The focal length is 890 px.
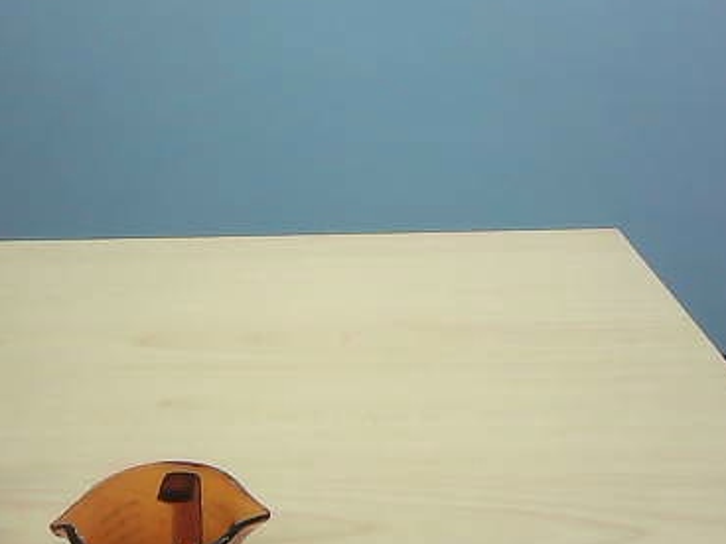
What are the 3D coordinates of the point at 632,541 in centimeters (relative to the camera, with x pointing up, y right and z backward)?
(-11.3, 11.3, -38.1)

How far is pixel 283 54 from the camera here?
1683 millimetres

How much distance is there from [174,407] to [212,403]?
0.066ft

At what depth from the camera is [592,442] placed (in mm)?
450

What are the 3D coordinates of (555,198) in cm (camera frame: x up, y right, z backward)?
(15.1, 39.3, -186.1)

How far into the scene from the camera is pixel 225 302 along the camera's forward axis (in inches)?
23.98

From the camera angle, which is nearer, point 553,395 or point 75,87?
point 553,395

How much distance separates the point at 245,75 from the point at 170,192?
27.4 centimetres

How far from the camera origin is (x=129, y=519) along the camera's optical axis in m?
0.32

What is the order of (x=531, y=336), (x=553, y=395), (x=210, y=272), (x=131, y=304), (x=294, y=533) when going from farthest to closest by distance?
(x=210, y=272) > (x=131, y=304) > (x=531, y=336) > (x=553, y=395) > (x=294, y=533)

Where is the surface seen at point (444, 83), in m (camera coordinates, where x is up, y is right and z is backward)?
(0.361, 0.156, -1.742)

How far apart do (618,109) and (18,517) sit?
161.3cm

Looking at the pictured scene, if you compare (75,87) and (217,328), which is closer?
(217,328)

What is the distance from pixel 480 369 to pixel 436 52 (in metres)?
1.29

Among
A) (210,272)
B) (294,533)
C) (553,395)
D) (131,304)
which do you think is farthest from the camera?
(210,272)

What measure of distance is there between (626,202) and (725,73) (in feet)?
0.99

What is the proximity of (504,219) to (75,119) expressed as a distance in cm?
87.3

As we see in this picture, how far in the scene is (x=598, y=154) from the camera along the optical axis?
183.5 centimetres

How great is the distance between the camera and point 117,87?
5.505 ft

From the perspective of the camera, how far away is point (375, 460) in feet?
1.43

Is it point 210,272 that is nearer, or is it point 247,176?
point 210,272

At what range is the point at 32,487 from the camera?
16.30 inches

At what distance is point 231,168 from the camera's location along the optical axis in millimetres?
1756
